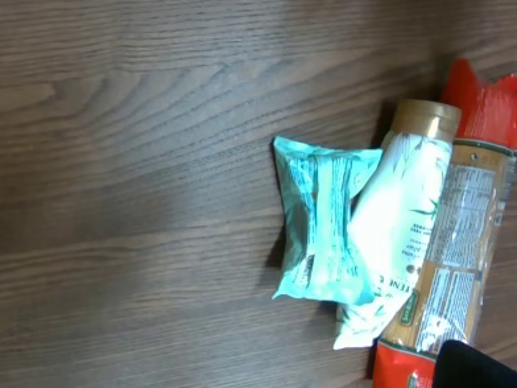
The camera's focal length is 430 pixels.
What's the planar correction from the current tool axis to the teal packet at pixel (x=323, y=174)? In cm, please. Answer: 9.1 right; 4.5 down
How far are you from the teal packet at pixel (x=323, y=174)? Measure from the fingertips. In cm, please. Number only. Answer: 25.3
